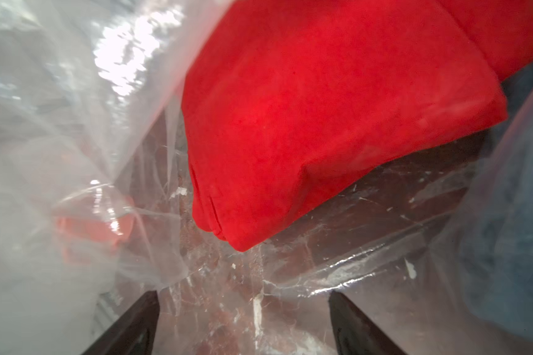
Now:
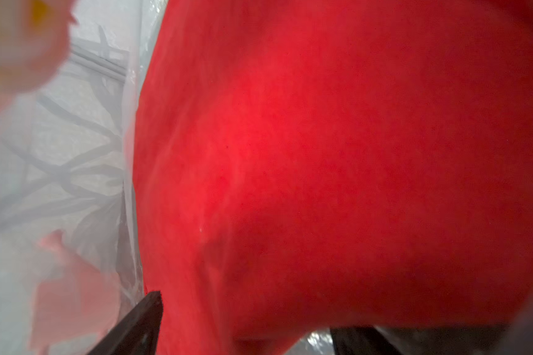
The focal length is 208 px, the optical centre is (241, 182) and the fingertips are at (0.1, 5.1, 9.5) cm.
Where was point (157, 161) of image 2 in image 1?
[218, 85]
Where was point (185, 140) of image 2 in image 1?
[253, 69]
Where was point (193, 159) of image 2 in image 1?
[260, 82]
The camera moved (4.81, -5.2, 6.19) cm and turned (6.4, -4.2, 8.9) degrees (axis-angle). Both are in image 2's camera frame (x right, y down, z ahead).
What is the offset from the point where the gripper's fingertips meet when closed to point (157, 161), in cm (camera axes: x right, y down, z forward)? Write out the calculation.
Same point in image 1: (218, 85)
Lens distortion: small
Without the rotation = (218, 85) rotated by (-6.4, 4.2, -8.9) degrees = (222, 116)
Parallax in x = 222 - 157 = 65 px
Pixels from centre = 222 - 241 = -19 px
Depth = (focal length * move right - pixels from centre * move ahead) / parallax = (208 * 4.81 - (-19) * 6.19) / 65 = (1000.48 - (-117.61)) / 65 = 1118.09 / 65 = 17.2 cm
Right of the camera = (x - centre x) * depth / focal length = (157 - 241) * 17.2 / 208 = -6.9 cm
Down from the camera = (y - centre y) * depth / focal length = (161 - 182) * 17.2 / 208 = -1.7 cm
Offset = (right, down, depth) - fingertips = (-6.9, -1.7, 17.2) - (0.1, 5.1, 9.5) = (-7.0, -6.8, 7.7) cm
Between the fingers? no
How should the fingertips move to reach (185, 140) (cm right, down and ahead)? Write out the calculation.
Same point in image 1: (253, 69)
Lens distortion: small
Without the rotation = (253, 69) rotated by (-6.4, 4.2, -8.9) degrees = (252, 95)
Parallax in x = 252 - 185 = 67 px
Pixels from centre = 252 - 241 = 11 px
Depth = (focal length * move right - pixels from centre * move ahead) / parallax = (208 * 4.81 - 11 * 6.19) / 67 = (1000.48 - 68.09) / 67 = 932.39 / 67 = 13.9 cm
Right of the camera: about -3.7 cm
Down from the camera: about -2.6 cm
Offset = (right, down, depth) - fingertips = (-3.7, -2.6, 13.9) - (0.1, 5.1, 9.5) = (-3.8, -7.7, 4.4) cm
Between the fingers? no
